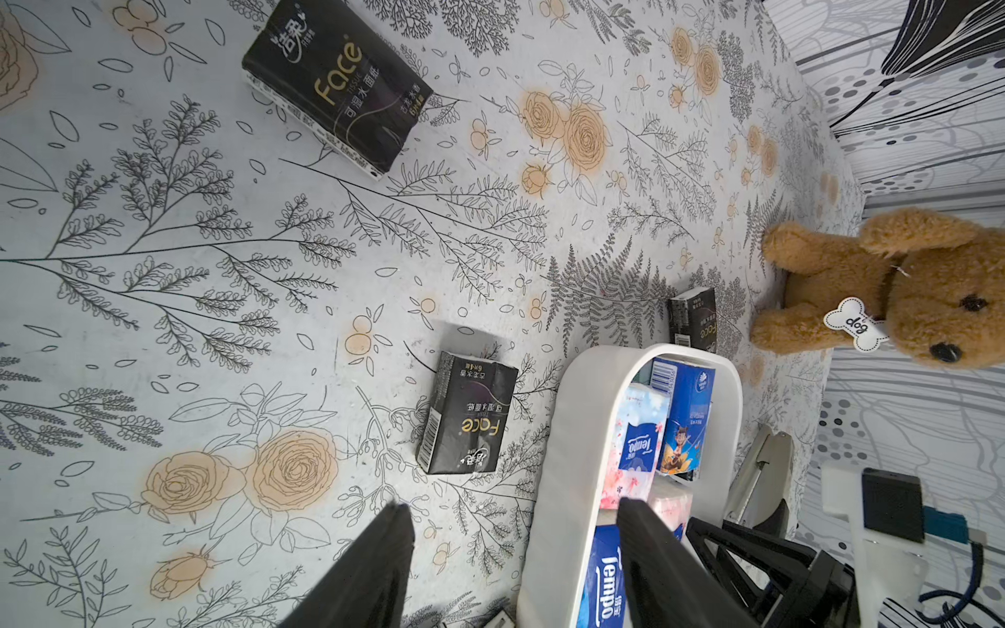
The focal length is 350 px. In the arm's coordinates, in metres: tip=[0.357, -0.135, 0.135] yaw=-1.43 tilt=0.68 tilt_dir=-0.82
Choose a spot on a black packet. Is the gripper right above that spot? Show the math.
Black packet: pixel (315, 62)
Spot straight below the gripper: (384, 392)
Gap right in the image: about -0.030 m
Gap up in the image: about 0.144 m
Image right, in the arm's axes = (cos(yaw), sin(yaw)) = (cos(-1.43), sin(-1.43)) = (0.140, -0.990)
Image up, in the arm's axes = (-sin(yaw), cos(yaw)) = (0.990, 0.140)
Move = gap right * image right + gap up * image up = -0.030 * (0.140, -0.990) + 0.144 * (0.990, 0.140) = (0.138, 0.050) m
New position = tip + move = (0.357, -0.135) + (0.138, 0.050) = (0.495, -0.085) m
Length of the move = sqrt(0.138^2 + 0.050^2) = 0.147 m
Lined up (within 0.02 m)? 0.147 >= 0.02, so no
